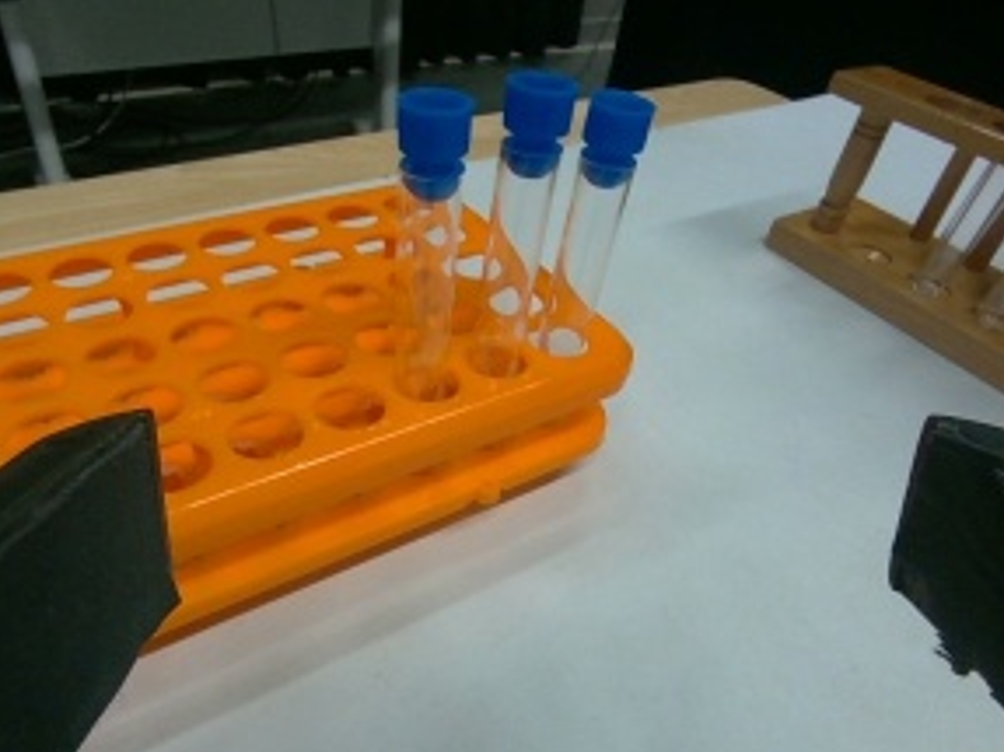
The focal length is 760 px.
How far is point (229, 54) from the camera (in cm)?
160.9
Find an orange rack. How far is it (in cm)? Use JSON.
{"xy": [208, 320], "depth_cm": 21.7}
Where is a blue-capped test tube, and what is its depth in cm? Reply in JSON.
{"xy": [620, 113], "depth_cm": 17.7}
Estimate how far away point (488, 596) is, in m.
0.212
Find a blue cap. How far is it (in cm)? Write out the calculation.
Position in the image: (435, 106)
Opposite edges: (437, 89), (437, 197)
Apparent size = 197 - 89 = 108 px
Actual size ≈ 2.2 cm
Distance from the camera = focal length × actual size / apparent size = 760 × 2.2 / 108 = 15.5 cm
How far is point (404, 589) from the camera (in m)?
0.211
